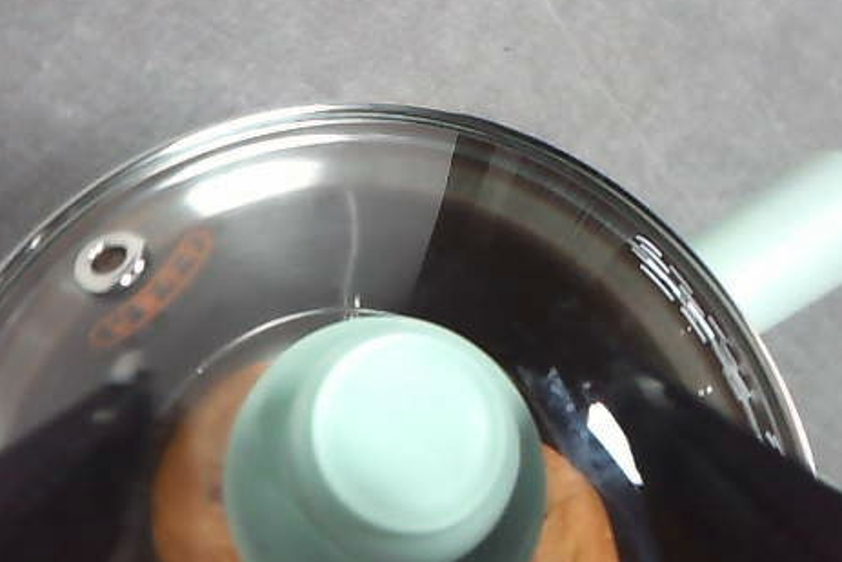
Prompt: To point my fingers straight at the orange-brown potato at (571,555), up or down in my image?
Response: down

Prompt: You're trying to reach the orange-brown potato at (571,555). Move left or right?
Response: right

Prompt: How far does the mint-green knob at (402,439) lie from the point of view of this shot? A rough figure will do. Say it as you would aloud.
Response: four inches

